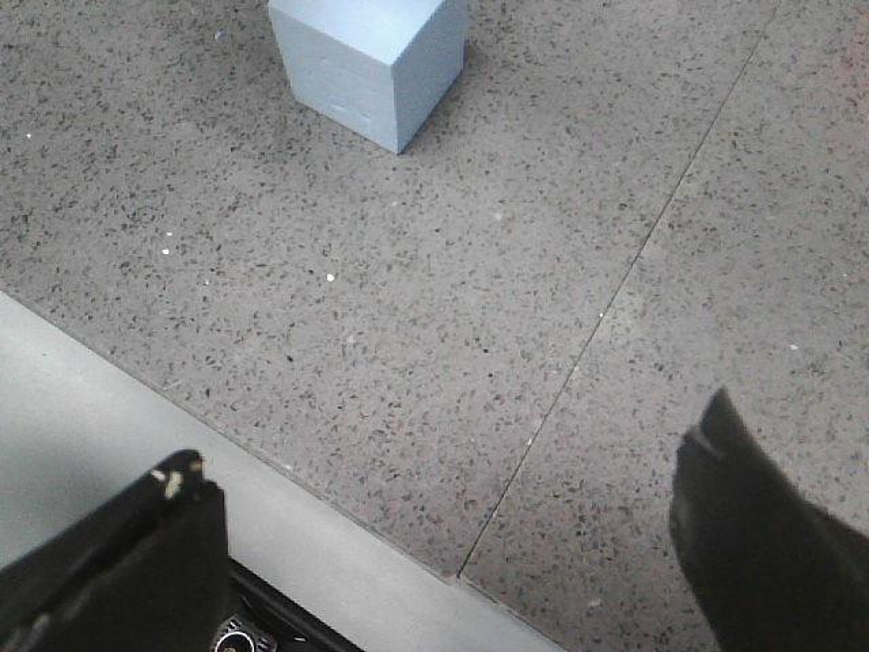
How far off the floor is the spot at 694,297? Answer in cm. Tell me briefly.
It's 0.0cm up.
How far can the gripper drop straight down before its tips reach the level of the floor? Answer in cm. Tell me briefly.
The drop is 14.4cm.
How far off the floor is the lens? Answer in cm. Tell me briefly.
The camera is at 26.4cm.
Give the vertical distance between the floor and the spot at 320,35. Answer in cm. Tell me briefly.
It's 5.5cm up.
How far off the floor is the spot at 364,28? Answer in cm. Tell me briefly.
It's 6.0cm up.
